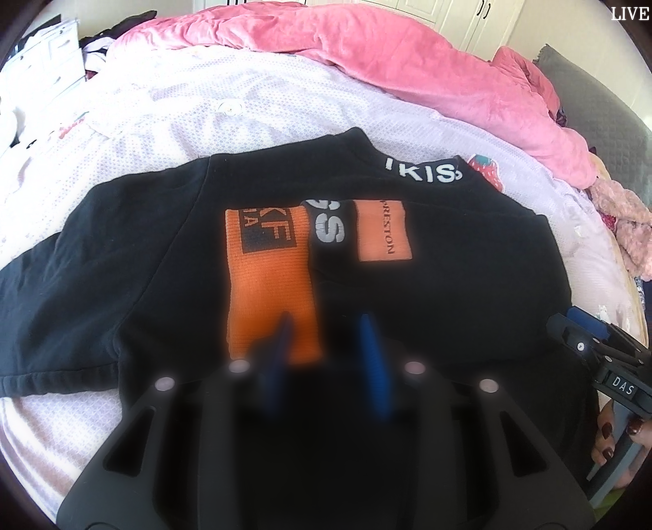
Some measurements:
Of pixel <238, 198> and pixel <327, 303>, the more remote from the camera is pixel <238, 198>.
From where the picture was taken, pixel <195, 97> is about 21.6 cm away.
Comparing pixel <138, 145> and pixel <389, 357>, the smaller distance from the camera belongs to pixel <389, 357>.
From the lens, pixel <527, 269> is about 18.1 cm away.
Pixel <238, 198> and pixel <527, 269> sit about 25.5 cm from each other.
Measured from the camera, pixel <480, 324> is 14.3 cm away.
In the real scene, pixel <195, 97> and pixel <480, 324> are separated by 35.1 cm, point to point.
